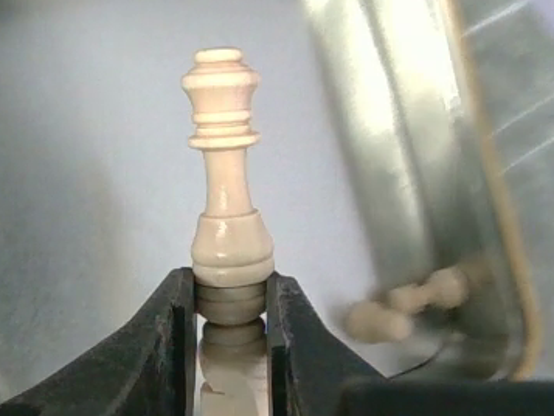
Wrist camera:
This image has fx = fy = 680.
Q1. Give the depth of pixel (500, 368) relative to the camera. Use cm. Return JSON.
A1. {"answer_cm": 23.9}

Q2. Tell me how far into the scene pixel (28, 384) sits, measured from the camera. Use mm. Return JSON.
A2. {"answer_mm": 222}

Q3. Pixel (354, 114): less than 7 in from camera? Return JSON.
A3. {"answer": false}

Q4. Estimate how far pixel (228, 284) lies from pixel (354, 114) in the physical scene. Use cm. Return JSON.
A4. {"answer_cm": 14.8}

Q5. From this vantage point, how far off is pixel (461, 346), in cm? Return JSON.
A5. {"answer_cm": 26.4}

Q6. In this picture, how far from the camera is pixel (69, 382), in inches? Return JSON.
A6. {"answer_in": 3.4}

